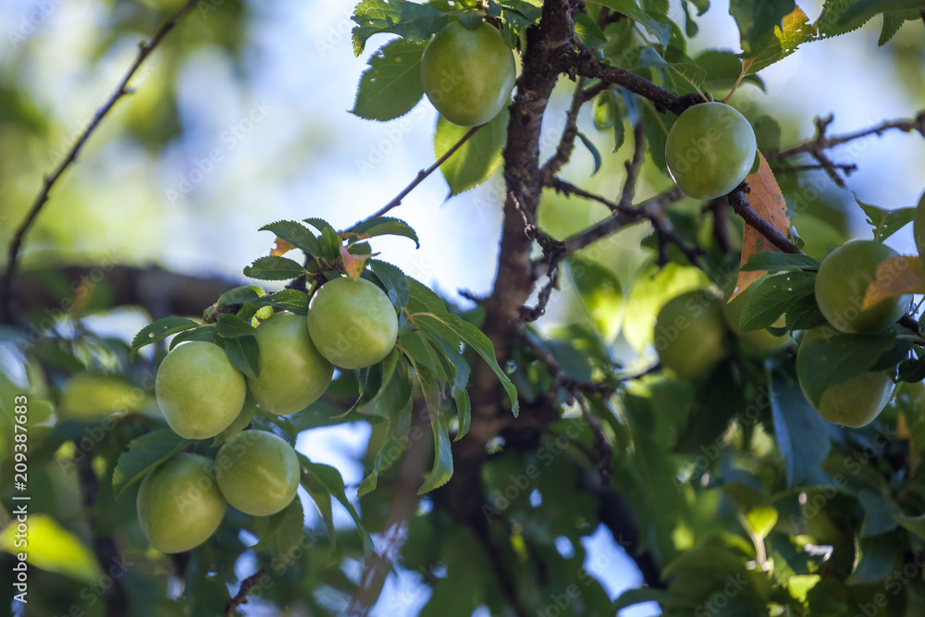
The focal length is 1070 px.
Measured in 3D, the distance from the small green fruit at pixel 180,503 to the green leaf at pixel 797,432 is 27.0 cm.
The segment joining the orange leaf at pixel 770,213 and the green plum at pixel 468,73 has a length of 12.7 cm.
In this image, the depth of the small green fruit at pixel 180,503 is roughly 39.7 cm.
